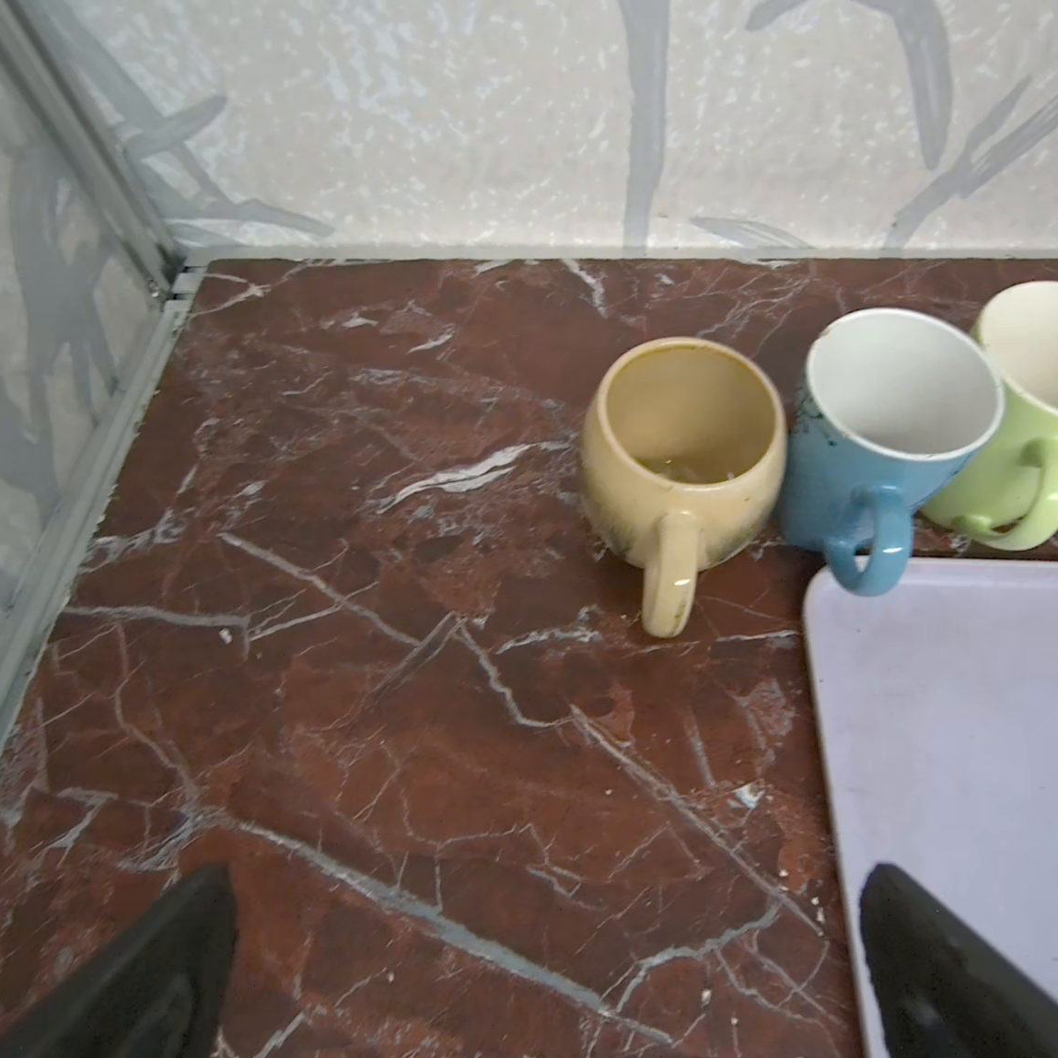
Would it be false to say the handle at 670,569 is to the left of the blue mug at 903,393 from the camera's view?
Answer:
no
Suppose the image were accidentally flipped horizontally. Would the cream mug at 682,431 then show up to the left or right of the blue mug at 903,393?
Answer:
right
